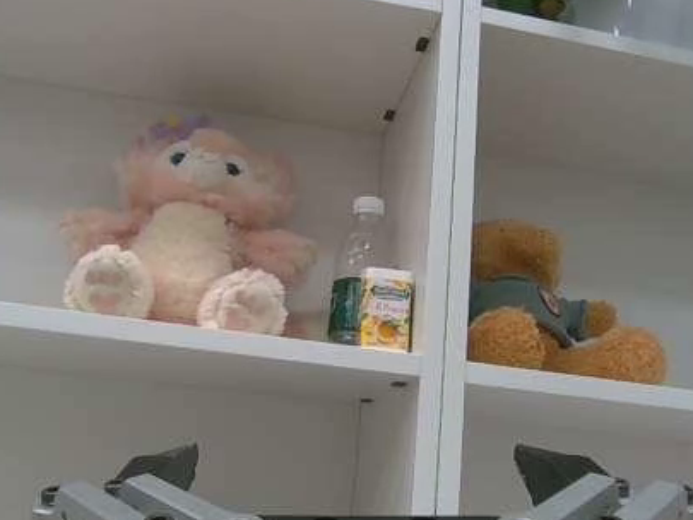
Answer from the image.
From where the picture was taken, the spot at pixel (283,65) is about 29.2 inches away.
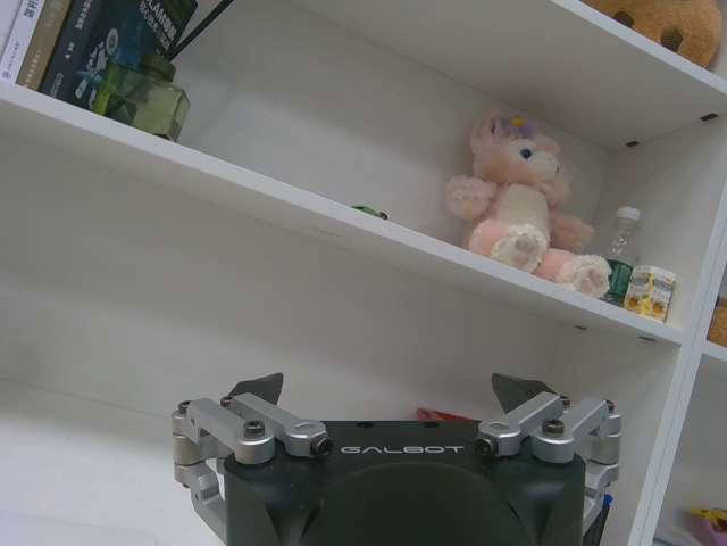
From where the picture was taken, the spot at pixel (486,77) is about 29.0 inches away.
